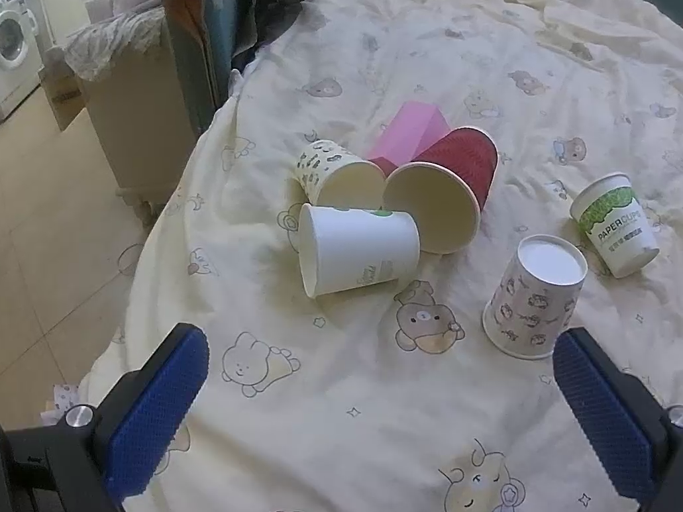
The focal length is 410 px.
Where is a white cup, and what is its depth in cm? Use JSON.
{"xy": [349, 249], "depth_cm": 28.4}
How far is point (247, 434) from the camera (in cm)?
19.7
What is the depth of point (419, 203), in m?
0.337
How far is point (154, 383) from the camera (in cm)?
7.6
